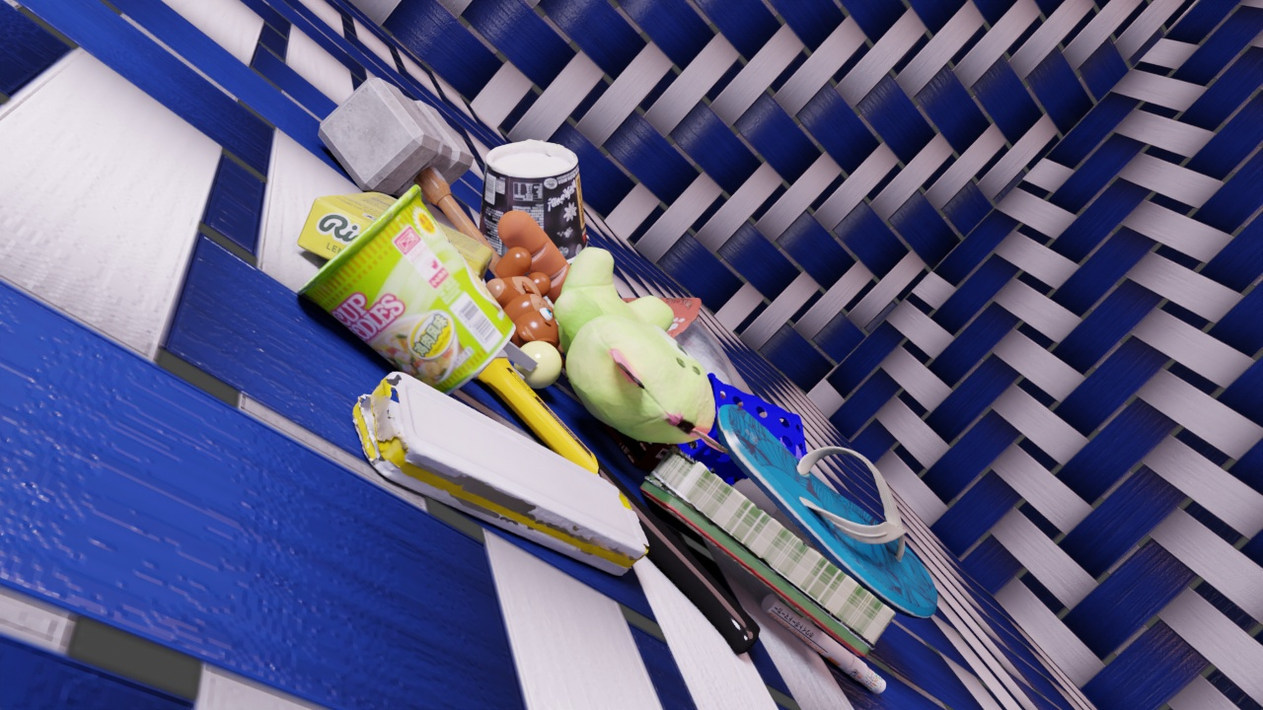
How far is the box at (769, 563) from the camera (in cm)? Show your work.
Edges: (658, 467), (880, 637)
Actual span ≈ 22.5 cm
Span in pixels = √((880 - 658)² + (637 - 467)²) = 280 px
Focal length ≈ 910 px
Distance from the camera = focal length · actual span / span in pixels = 910 · 22.5 / 280 = 73.1 cm
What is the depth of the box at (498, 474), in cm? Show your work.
Edges: (355, 403), (645, 555)
Actual span ≈ 19.1 cm
Span in pixels = √((645 - 355)² + (555 - 403)²) = 327 px
Distance from the camera = focal length · actual span / span in pixels = 910 · 19.1 / 327 = 53.2 cm
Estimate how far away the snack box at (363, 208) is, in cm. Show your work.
Edges: (303, 227), (492, 250)
Actual span ≈ 14.6 cm
Span in pixels = √((492 - 303)² + (250 - 227)²) = 190 px
Distance from the camera = focal length · actual span / span in pixels = 910 · 14.6 / 190 = 69.9 cm
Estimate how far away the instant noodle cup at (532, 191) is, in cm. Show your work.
Edges: (564, 147), (564, 258)
Actual span ≈ 12.8 cm
Span in pixels = 258 - 147 = 111 px
Distance from the camera = focal length · actual span / span in pixels = 910 · 12.8 / 111 = 104.9 cm
